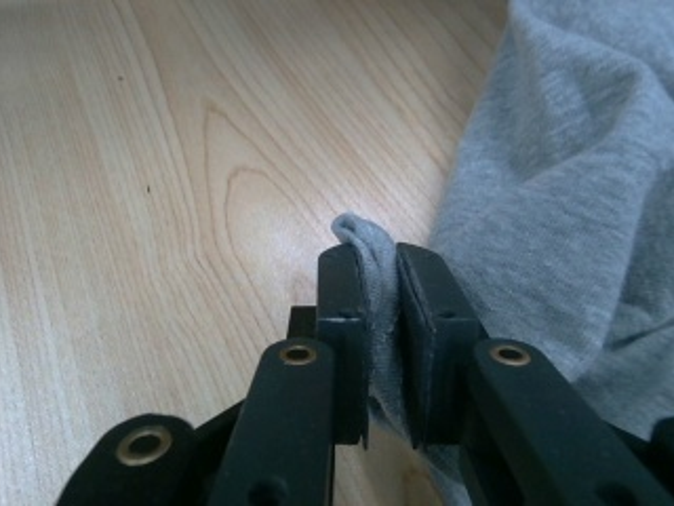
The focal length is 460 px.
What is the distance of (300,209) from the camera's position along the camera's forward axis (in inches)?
5.51

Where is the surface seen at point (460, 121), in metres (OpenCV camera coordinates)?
(0.041, -0.044, 0.152)

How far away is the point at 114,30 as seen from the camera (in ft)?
0.580

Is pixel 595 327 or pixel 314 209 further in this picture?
pixel 314 209

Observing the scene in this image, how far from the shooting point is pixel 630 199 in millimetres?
95

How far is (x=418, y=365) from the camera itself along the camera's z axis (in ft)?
0.261

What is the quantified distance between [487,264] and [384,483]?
0.185 feet

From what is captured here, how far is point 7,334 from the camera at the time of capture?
125 millimetres

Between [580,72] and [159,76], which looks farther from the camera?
[159,76]

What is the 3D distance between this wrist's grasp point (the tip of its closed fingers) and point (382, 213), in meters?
0.033

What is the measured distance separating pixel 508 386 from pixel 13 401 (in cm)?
12.2

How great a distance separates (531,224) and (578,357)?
0.029 metres

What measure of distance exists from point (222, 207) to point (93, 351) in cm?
5.4

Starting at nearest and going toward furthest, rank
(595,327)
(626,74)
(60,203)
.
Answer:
(595,327) → (626,74) → (60,203)

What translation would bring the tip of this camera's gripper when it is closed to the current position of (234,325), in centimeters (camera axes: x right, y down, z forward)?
(-3.6, 1.3, 1.2)

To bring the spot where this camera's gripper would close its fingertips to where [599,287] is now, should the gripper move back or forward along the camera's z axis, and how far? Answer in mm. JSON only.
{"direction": "back", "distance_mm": 20}

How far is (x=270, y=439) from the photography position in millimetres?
54

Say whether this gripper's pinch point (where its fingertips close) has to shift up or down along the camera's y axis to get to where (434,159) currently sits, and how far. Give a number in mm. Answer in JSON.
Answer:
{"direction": "up", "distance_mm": 37}

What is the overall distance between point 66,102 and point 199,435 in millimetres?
148

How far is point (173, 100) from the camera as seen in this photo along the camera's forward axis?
160 mm

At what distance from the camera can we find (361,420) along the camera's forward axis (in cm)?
8.0

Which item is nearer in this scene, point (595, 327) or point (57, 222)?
point (595, 327)

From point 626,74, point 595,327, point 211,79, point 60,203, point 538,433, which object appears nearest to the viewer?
point 538,433

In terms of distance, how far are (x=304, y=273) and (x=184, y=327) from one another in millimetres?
36

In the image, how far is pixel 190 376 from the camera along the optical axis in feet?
0.390

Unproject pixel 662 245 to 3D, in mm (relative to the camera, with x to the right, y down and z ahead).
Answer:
(75, -2, 105)

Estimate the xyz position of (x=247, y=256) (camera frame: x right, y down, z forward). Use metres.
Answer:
(-0.026, 0.001, 0.134)
